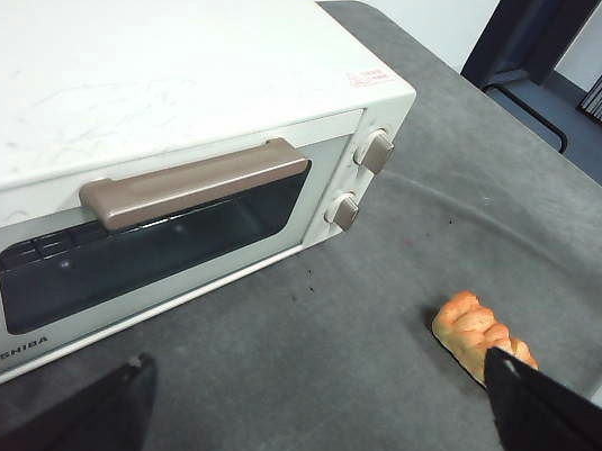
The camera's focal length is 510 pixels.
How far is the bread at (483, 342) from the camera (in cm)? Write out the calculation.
Actual size: about 5.8 cm
Edges: (461, 365), (502, 323)
Size in the image = sqrt((502 - 461)^2 + (365 - 323)^2) = 59 px
Depth = focal length * actual size / size in the image = 510 * 5.8 / 59 = 50.1 cm
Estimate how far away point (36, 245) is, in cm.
26.9
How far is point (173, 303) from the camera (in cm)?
41.9
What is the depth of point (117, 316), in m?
0.38
